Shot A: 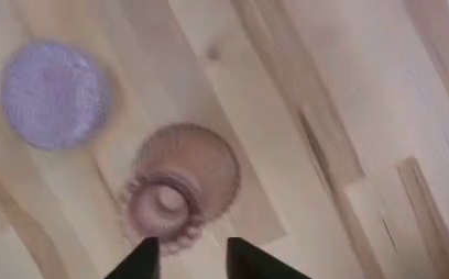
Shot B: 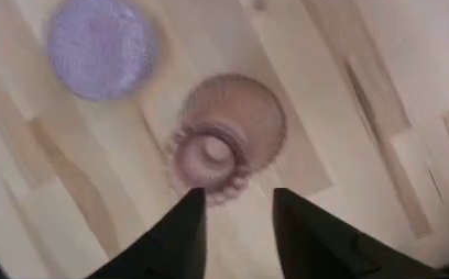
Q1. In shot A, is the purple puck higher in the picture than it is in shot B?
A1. no

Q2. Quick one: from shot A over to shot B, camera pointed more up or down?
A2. down

